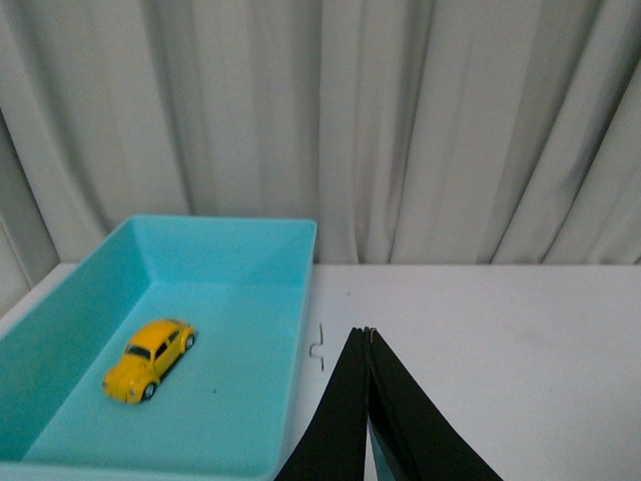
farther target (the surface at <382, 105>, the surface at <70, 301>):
The surface at <382, 105>
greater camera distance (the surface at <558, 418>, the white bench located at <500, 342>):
The white bench located at <500, 342>
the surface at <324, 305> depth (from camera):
20.6 in
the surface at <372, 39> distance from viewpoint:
17.0 in
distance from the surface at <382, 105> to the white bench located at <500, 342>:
12.3 in
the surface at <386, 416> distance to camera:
2.9 in
